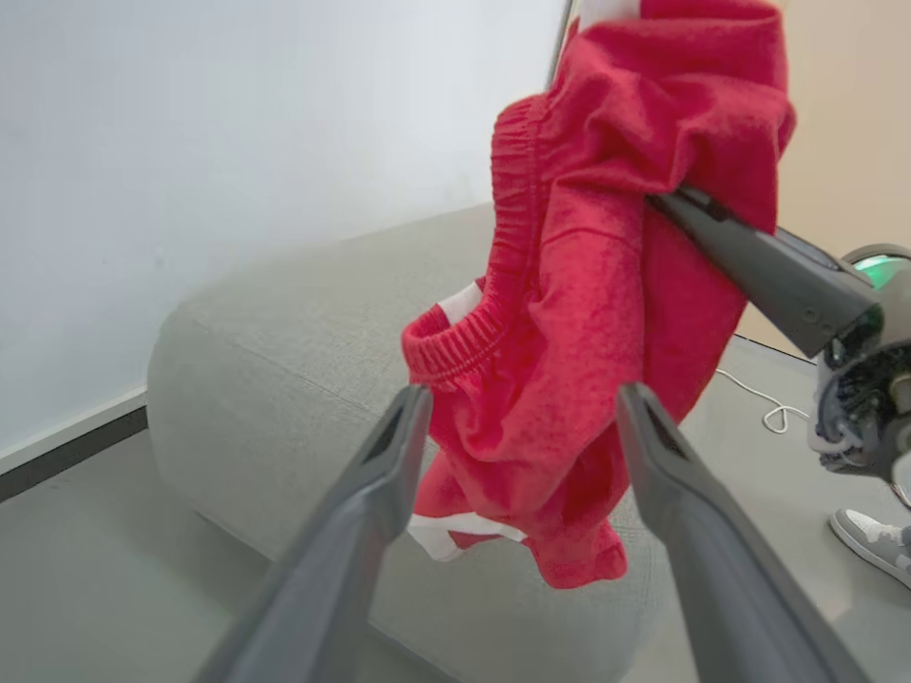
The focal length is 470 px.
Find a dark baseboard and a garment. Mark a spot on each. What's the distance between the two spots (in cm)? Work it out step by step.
Dark baseboard: at (29, 475), depth ~ 56.8 cm
Garment: at (608, 308), depth ~ 15.1 cm
Offset in the image plane ~ 67.6 cm
Depth offset = 56.8 - 15.1 = 41.7 cm
Total distance = sqrt(offset in the image plane**2 + depth offset**2) = sqrt(67.6**2 + 41.7**2) = 79.4 cm
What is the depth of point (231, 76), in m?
0.615
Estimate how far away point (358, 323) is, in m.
0.468
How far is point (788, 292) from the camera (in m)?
0.146
